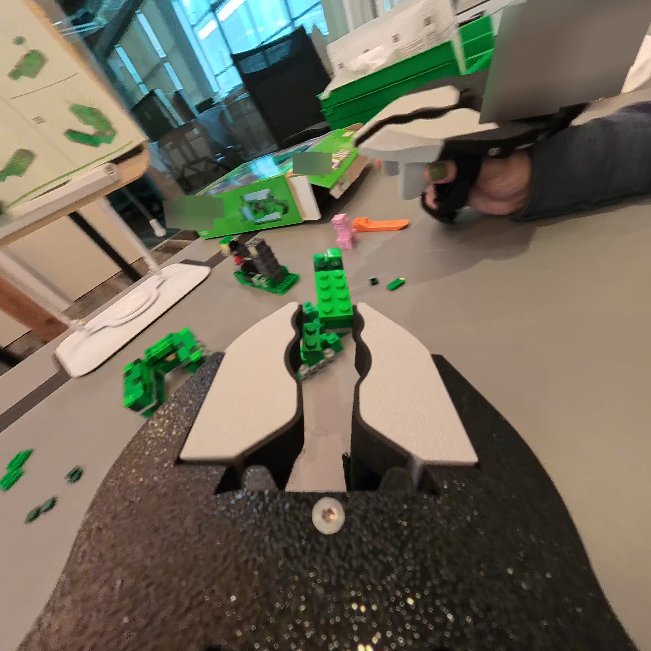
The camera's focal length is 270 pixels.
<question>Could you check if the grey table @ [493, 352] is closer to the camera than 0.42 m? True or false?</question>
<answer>True</answer>
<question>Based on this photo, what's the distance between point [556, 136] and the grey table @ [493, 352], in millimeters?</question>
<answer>183 mm</answer>
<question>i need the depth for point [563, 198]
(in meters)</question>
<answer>0.229 m</answer>
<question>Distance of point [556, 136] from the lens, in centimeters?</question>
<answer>21.2 cm</answer>
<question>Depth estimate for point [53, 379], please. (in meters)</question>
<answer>0.361 m</answer>
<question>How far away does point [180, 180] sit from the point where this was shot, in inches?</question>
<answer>127.4 in</answer>
